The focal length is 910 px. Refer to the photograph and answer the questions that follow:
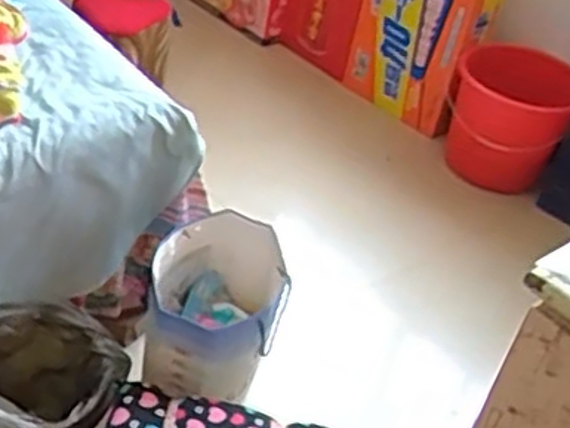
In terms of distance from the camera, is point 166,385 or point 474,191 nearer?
point 166,385

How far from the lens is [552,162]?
7.765 ft

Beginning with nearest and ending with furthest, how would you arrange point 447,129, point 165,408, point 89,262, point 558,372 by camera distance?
point 558,372 < point 165,408 < point 89,262 < point 447,129

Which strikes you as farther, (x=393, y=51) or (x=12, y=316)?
(x=393, y=51)

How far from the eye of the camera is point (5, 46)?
1538 mm

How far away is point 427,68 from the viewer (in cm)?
257.8

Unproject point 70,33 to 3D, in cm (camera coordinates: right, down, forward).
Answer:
(-39.3, -33.1, 162.6)

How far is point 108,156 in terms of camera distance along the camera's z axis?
1.489 m

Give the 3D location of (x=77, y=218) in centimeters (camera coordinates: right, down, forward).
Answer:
(-33.6, 0.8, 144.9)

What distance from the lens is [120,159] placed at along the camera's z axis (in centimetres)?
150.1

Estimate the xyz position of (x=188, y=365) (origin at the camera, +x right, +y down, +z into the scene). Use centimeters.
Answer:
(-14.9, 23.2, 140.1)

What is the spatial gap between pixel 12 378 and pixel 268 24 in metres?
1.706

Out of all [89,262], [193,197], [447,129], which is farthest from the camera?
[447,129]

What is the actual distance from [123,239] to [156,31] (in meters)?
0.800

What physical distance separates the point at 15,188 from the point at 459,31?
4.795 ft

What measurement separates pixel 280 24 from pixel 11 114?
1.525 meters

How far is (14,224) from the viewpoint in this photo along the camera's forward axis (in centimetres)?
141.2

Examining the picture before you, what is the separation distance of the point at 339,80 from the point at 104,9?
2.517 feet

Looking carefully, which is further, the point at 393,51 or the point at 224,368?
the point at 393,51

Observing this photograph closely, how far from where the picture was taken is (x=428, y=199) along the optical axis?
8.911ft

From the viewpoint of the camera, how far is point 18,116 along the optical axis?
1428 mm

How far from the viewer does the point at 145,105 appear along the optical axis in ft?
4.958

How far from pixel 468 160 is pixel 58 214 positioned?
1.388 meters
